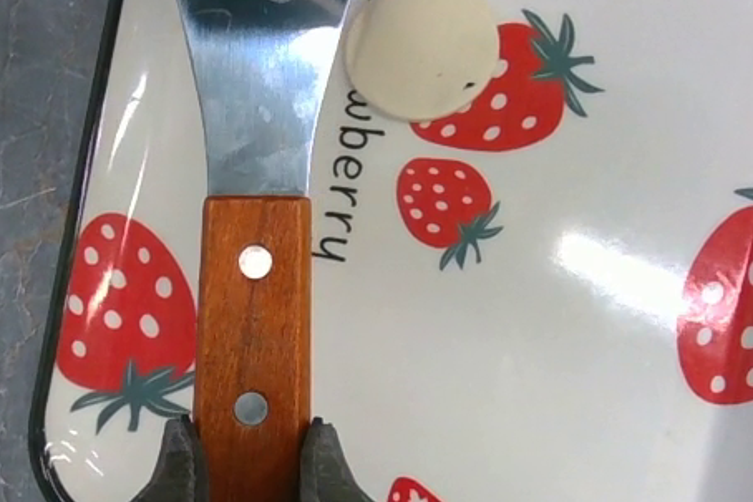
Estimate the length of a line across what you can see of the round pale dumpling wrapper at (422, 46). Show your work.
Physical size ≈ 5.4 cm
Endpoints: (362, 7), (481, 85)
Size in pixels = √((481 − 362)² + (85 − 7)²) = 142 px
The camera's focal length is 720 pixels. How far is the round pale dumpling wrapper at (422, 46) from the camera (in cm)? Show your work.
Distance = focal length × physical size / size in pixels = 720 × 5.4 / 142 = 27.4 cm
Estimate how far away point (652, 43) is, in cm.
24.6
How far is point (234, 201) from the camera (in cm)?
13.1
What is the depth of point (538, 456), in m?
0.252
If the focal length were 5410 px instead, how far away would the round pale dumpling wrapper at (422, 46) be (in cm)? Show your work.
Distance = focal length × physical size / size in pixels = 5410 × 5.4 / 142 = 205.7 cm
